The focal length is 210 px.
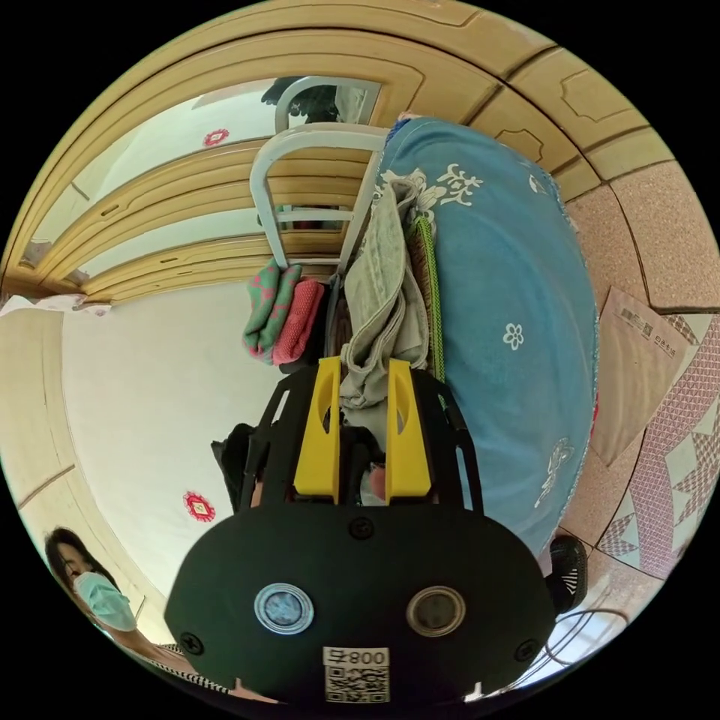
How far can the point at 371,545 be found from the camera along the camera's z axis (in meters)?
0.04

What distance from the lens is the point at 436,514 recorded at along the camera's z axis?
47mm
